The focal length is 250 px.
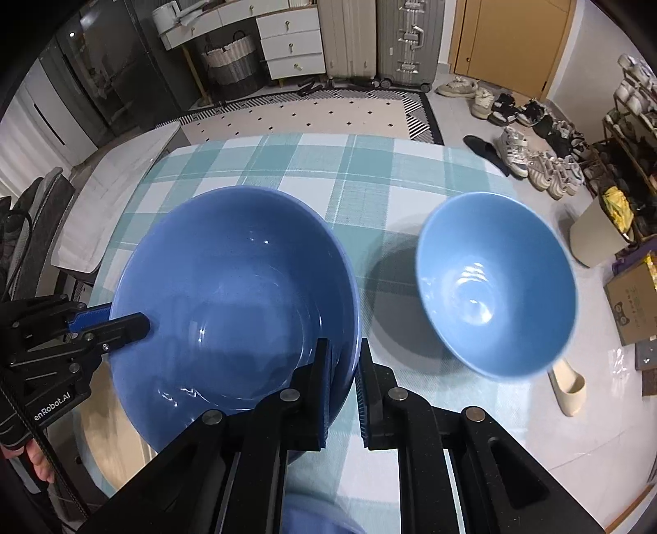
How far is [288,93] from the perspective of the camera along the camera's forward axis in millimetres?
1197

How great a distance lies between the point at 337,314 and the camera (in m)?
0.14

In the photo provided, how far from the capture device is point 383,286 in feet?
0.87

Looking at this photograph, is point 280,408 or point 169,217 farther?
point 169,217

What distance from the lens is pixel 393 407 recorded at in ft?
0.24

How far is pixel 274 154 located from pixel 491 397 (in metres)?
0.44

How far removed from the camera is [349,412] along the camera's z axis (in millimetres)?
223

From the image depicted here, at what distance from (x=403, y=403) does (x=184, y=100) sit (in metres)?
2.17

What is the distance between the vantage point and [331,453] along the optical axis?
0.21 meters

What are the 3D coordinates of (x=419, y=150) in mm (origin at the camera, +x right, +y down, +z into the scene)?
(123, -208, 336)

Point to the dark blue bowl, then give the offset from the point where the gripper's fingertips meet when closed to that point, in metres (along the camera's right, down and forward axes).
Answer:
(230, 296), offset (-0.087, -0.028, 0.056)

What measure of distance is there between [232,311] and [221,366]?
0.144 feet

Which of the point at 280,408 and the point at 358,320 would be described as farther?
the point at 358,320

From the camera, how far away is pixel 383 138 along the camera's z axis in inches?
13.69

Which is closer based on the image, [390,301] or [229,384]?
[229,384]

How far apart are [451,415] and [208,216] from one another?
18.0 cm

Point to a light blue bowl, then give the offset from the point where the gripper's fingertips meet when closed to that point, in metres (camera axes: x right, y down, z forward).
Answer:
(493,284), offset (0.172, -0.038, 0.118)

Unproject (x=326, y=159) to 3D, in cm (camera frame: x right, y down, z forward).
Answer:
(-1.9, -18.4, 33.8)

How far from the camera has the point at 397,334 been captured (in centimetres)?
24.7

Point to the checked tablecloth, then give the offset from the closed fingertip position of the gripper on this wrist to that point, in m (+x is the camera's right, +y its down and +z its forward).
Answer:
[370, 181], offset (0.040, -0.176, 0.188)
